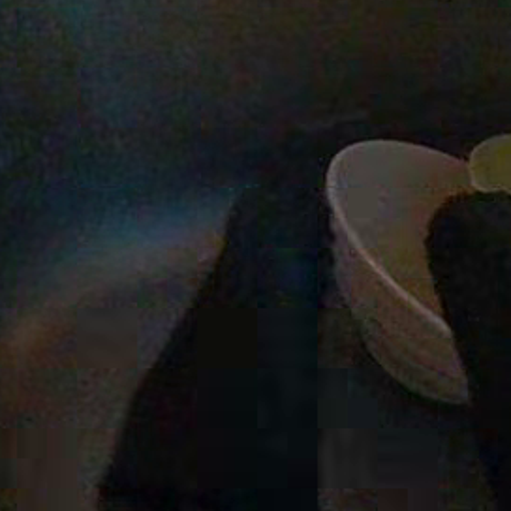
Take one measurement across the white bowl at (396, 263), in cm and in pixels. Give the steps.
True size ≈ 11.2 cm
Edge pixels: (395, 379), (399, 142)
Apparent size = √((399 - 395)² + (379 - 142)²) = 237 px
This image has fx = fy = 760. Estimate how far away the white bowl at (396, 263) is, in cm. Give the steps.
Distance = focal length × true size / apparent size = 760 × 11.2 / 237 = 35.9 cm
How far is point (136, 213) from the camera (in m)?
0.372
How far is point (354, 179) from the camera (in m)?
0.341
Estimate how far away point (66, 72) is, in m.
0.327
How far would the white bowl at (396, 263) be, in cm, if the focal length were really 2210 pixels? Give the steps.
Distance = focal length × true size / apparent size = 2210 × 11.2 / 237 = 104.4 cm
